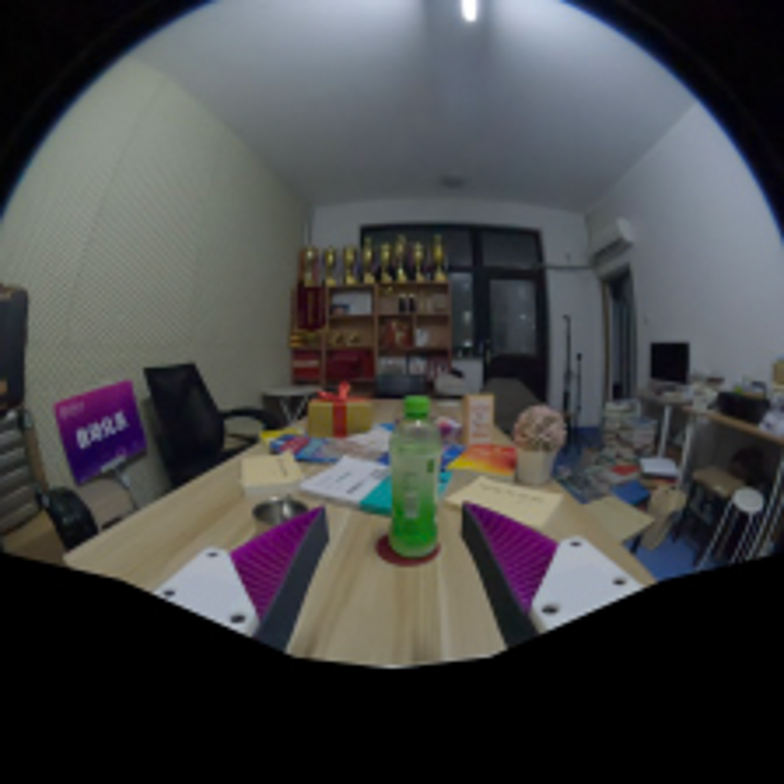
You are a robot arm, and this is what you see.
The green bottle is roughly 4.7 centimetres across.
